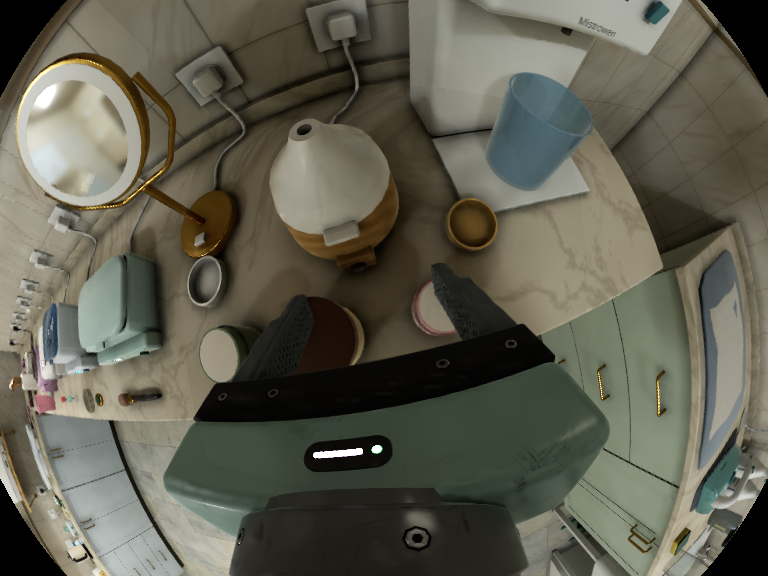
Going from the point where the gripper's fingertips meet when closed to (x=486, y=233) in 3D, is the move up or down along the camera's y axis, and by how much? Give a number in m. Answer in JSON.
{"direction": "up", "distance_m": 0.069}

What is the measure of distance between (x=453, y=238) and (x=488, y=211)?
0.189 ft

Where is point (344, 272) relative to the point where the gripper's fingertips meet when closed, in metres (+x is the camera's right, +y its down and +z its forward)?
(-0.036, -0.023, 0.111)

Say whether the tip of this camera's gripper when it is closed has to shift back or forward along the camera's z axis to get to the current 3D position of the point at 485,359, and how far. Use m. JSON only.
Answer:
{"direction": "back", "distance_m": 0.122}

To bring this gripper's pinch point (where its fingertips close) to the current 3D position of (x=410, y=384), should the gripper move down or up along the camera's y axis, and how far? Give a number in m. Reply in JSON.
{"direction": "down", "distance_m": 0.020}

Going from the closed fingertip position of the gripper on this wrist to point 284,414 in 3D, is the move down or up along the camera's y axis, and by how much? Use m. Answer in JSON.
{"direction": "down", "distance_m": 0.029}

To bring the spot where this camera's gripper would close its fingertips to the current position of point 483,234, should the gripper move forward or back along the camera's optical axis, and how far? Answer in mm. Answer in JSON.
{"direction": "forward", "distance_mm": 100}

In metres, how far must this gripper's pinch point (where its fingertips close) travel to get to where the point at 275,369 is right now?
0.09

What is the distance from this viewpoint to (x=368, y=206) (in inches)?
8.17

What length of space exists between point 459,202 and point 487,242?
2.18 inches

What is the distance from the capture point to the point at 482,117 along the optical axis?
28.2 cm

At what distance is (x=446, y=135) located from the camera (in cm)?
32.0

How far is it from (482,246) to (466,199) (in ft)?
0.18

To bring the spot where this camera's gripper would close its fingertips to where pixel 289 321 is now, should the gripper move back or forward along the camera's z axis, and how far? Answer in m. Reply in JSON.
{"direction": "back", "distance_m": 0.042}

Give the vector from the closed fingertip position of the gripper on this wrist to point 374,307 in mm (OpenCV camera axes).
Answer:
(-1, 17, 102)

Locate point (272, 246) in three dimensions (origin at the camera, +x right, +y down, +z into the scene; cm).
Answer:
(-14.4, -5.4, 31.0)

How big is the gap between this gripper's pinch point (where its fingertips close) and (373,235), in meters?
0.08

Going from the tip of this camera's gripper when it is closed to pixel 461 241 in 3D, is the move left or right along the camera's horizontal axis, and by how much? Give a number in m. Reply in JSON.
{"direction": "right", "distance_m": 0.100}

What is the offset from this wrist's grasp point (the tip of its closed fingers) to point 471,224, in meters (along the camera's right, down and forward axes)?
(0.113, -0.079, 0.101)

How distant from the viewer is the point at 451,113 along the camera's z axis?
26.8 cm
